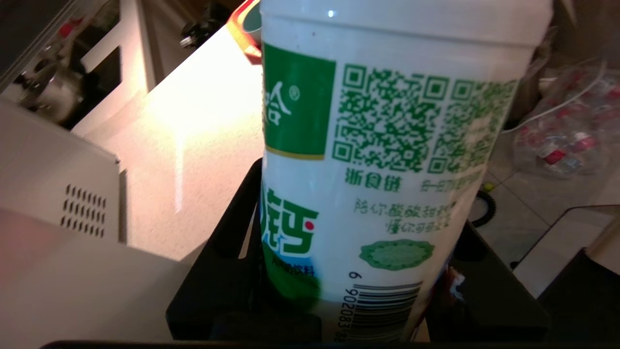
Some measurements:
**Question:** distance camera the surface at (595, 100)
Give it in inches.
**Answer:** 37.9 inches

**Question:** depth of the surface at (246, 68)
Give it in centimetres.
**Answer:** 70.8 centimetres

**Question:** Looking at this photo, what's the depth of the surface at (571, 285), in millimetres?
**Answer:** 229 millimetres

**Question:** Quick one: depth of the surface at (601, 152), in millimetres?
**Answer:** 933 millimetres

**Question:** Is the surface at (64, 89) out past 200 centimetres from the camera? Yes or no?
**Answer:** No

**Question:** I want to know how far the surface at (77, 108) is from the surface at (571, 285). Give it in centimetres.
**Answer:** 134.8 centimetres

